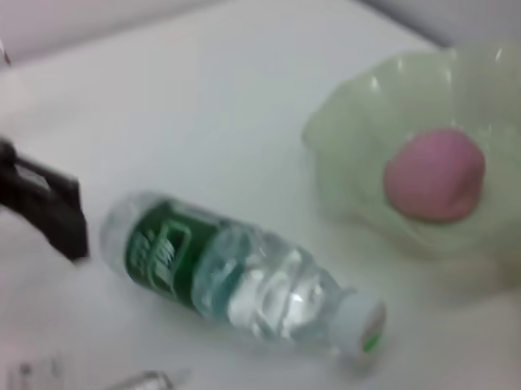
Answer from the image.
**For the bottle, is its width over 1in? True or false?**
True

